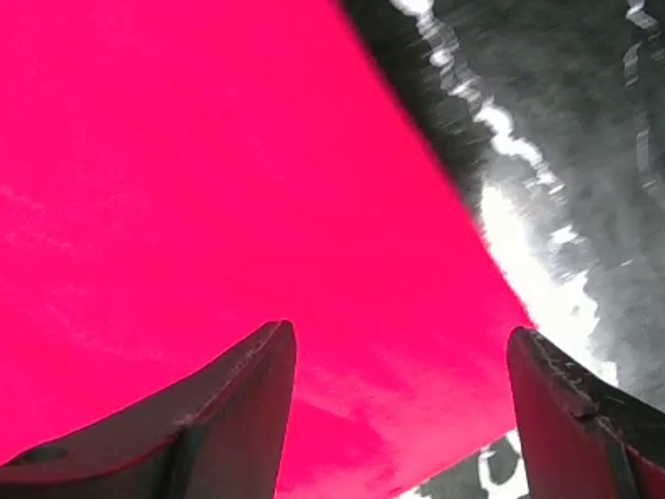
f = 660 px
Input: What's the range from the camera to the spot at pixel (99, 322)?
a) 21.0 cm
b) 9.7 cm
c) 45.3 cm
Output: a
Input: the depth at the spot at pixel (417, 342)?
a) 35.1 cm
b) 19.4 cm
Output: b
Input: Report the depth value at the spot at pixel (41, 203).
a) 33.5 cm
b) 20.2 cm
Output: b
